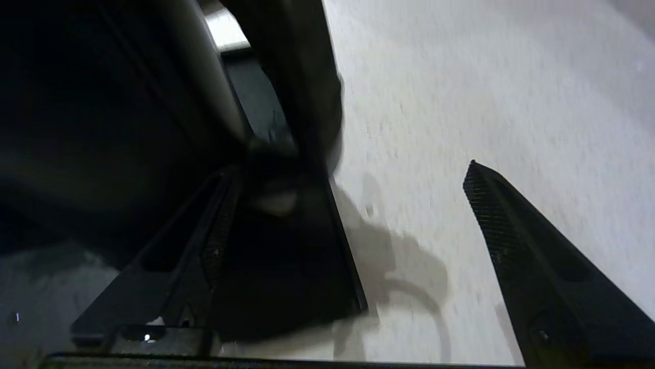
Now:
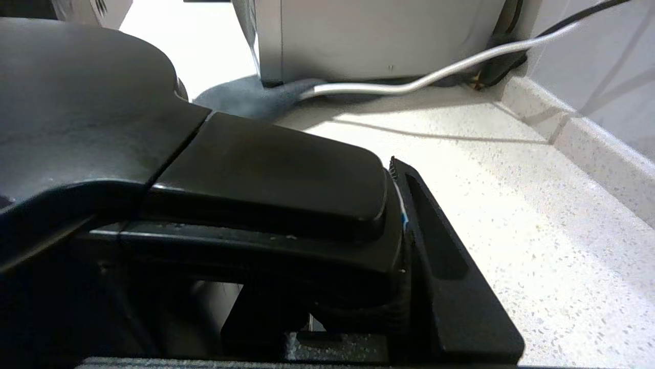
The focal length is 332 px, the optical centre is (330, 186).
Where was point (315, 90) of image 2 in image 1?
out of view
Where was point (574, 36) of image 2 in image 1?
out of view
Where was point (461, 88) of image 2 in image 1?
out of view
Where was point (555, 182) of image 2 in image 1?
[572, 17]
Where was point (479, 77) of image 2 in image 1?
out of view
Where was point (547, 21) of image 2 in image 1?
out of view
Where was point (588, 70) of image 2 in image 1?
out of view
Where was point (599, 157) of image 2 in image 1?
out of view
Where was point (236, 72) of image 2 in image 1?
out of view
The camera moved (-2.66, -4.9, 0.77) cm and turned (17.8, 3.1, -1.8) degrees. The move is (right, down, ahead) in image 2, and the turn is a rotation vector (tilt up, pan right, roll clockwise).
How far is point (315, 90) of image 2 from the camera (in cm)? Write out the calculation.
In image 1: out of view, so can't triangulate
Estimated depth ≈ 41.4 cm
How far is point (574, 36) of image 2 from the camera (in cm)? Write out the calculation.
In image 1: out of view, so can't triangulate
Estimated depth ≈ 41.2 cm
